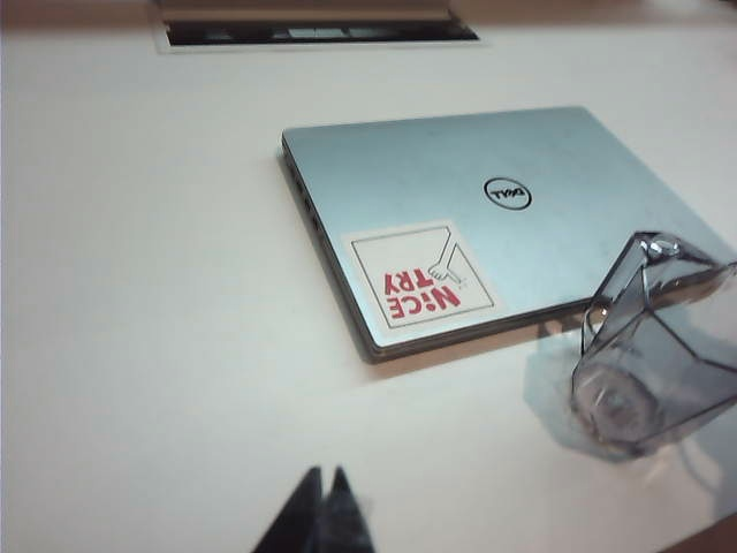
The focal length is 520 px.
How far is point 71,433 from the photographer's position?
27.1 centimetres

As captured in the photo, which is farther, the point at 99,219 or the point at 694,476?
the point at 99,219

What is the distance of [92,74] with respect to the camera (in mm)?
483

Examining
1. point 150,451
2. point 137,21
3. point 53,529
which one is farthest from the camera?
point 137,21

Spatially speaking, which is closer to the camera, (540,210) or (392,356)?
(392,356)

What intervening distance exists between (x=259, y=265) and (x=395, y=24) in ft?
1.45

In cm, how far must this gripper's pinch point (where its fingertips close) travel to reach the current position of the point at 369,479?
19.7

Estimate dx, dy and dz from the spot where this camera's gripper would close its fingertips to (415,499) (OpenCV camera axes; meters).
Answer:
(0.029, 0.078, 0.181)

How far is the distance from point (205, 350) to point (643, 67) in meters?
0.68

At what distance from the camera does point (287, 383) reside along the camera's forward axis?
0.31 m

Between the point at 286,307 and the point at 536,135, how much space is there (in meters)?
0.30

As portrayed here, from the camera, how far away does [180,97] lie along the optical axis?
1.581 feet

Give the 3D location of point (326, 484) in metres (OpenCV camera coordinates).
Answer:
(-0.027, 0.108, 0.274)

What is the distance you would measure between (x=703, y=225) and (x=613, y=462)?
249mm

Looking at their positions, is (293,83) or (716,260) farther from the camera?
(293,83)

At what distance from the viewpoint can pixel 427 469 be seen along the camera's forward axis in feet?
0.94

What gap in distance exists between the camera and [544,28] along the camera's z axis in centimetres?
73.0

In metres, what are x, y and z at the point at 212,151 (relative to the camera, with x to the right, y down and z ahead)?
(-0.139, -0.106, 0.438)

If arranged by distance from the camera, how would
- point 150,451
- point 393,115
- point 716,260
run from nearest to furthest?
1. point 150,451
2. point 716,260
3. point 393,115

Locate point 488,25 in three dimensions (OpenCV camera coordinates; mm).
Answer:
(148, -339, 706)

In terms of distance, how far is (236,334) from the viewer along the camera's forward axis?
1.064 feet

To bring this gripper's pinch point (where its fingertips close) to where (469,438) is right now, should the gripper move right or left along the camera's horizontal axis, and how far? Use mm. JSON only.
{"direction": "right", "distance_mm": 62}

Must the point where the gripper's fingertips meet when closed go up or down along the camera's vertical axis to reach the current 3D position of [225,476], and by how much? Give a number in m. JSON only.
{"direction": "down", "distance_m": 0.064}

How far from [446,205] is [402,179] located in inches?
1.69

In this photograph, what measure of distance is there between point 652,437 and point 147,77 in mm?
506

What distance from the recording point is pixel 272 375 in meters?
0.31

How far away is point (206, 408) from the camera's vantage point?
291 mm
